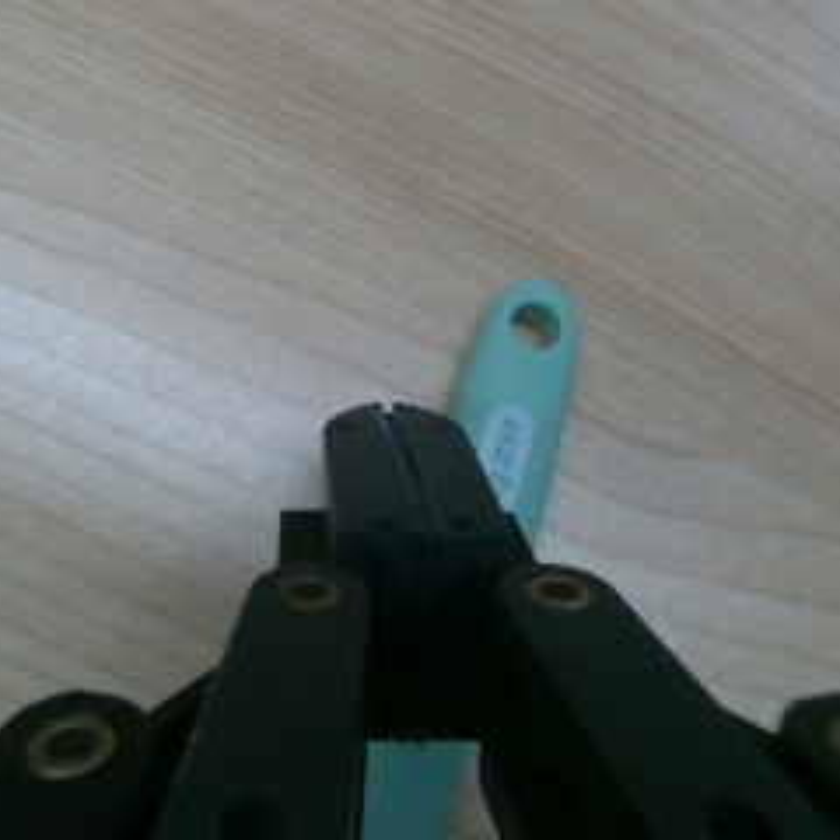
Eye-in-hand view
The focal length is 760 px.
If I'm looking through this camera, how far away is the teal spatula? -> About 11.8 cm
